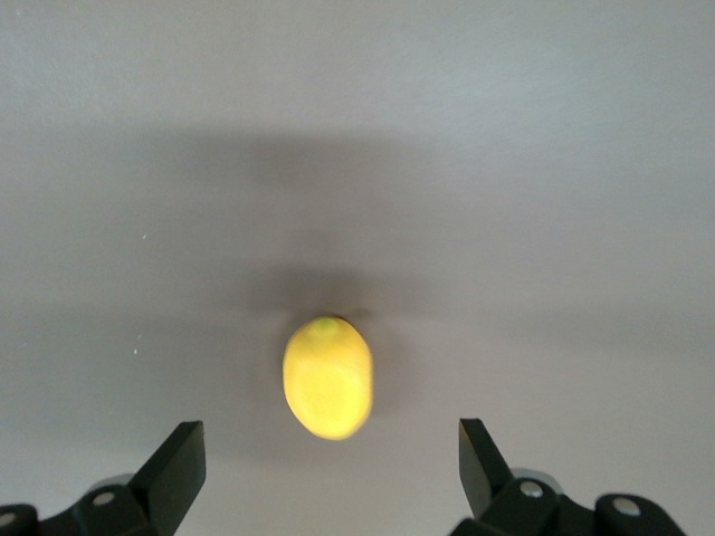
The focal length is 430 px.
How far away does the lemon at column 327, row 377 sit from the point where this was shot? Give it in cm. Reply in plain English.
The lemon at column 327, row 377 has a depth from the camera of 28.5 cm.
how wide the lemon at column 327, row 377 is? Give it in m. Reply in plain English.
The true width of the lemon at column 327, row 377 is 0.062 m.
